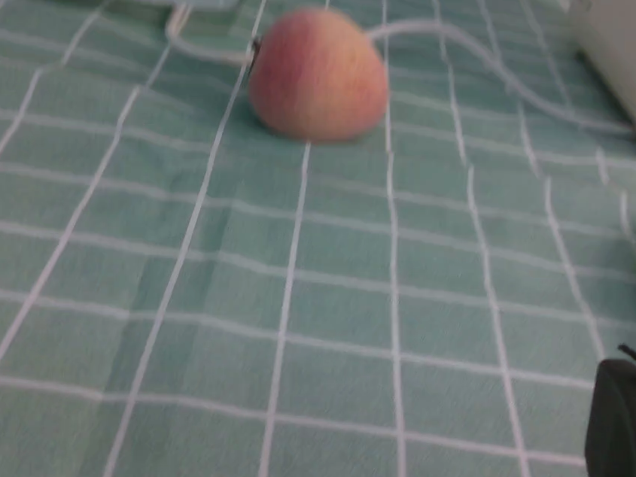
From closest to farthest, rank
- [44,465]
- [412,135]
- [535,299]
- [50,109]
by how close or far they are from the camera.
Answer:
[44,465], [535,299], [50,109], [412,135]

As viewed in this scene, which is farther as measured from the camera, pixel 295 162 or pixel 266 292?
pixel 295 162

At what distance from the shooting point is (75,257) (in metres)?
0.273

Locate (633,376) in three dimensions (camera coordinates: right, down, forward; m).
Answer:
(0.049, 0.022, 0.102)

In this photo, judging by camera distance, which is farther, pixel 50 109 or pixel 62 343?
pixel 50 109

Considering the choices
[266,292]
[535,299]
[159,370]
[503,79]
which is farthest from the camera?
[503,79]

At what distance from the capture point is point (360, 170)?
36.3 centimetres

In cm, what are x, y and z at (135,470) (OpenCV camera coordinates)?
(-5.4, 6.9, 21.0)

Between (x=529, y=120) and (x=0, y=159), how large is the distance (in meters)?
0.318

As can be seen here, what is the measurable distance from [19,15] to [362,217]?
0.770 feet

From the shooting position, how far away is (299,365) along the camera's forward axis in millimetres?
253

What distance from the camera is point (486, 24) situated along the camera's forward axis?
570mm

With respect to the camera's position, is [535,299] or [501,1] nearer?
[535,299]

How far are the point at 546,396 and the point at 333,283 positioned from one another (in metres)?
0.099

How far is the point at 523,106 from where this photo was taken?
0.467 meters

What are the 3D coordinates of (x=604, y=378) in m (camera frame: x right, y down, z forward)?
(0.046, 0.023, 0.107)

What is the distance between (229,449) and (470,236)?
172mm

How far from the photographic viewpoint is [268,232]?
1.012 ft

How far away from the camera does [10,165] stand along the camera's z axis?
1.007 ft

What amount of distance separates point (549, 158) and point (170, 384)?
11.24 inches

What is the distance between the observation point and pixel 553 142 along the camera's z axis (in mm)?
437

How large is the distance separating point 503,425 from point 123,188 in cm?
19.1

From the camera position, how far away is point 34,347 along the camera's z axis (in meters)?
0.238
